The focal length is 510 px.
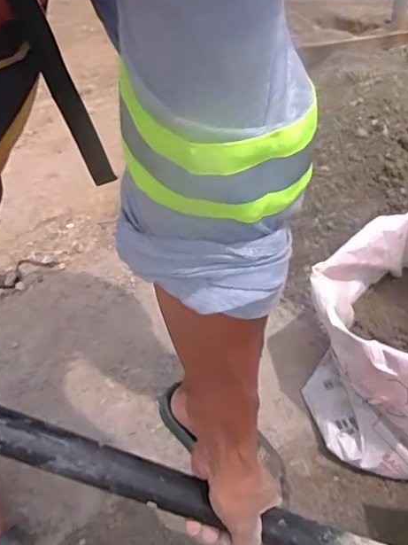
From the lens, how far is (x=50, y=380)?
34.93 inches

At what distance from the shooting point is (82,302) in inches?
42.11

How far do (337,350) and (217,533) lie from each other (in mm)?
365

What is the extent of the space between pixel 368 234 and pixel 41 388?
1.890ft

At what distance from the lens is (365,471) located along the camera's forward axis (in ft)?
2.659

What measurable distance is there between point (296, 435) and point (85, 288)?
535mm

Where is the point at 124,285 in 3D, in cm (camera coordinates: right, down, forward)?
(-15.8, 2.1, 109.3)

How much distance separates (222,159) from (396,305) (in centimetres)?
71.3

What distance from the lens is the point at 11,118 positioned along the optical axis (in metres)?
0.452

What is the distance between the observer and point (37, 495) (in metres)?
0.746

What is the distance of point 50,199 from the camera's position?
4.532 ft

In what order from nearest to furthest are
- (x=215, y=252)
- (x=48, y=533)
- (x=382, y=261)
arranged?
(x=215, y=252) → (x=48, y=533) → (x=382, y=261)

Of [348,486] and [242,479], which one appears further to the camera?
[348,486]

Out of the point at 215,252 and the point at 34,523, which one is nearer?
the point at 215,252

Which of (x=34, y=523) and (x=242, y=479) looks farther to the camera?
(x=34, y=523)

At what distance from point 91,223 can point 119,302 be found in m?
0.380

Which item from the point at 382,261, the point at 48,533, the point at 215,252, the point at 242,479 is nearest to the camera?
the point at 215,252

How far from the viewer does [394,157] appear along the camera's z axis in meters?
1.152

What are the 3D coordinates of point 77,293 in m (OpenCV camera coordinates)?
(-0.253, 0.037, 1.105)

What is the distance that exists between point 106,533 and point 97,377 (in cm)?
23.8

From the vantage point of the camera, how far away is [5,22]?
0.437m

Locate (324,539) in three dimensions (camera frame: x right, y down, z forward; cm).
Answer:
(12.0, 25.5, 50.8)

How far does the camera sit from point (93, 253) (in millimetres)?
1254
